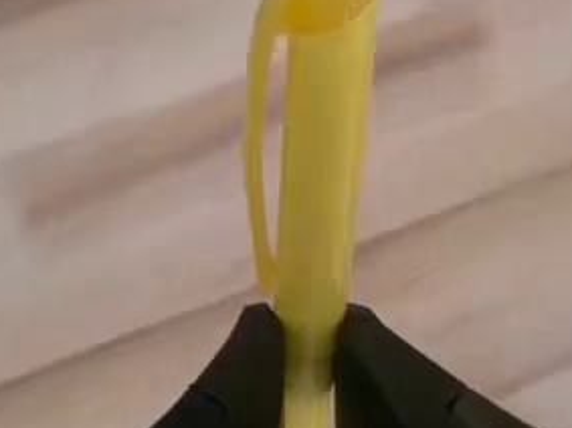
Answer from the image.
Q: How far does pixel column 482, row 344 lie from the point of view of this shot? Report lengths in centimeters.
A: 36.1 centimeters
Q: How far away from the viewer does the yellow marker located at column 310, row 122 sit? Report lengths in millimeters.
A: 88 millimeters
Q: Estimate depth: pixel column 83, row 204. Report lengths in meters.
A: 0.252 meters
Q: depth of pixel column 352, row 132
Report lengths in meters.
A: 0.089 meters
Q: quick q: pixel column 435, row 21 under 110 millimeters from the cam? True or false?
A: false
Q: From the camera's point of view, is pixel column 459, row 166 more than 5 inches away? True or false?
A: true
